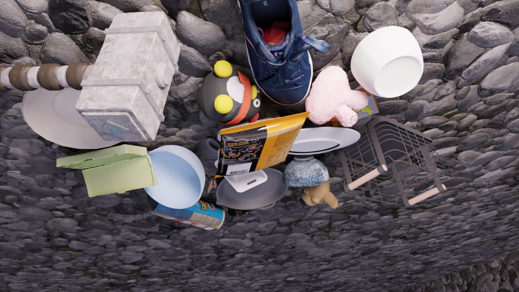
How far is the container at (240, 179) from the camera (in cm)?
84.5
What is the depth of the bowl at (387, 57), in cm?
61.8
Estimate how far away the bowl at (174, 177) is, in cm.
82.3
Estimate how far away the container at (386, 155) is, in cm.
88.4
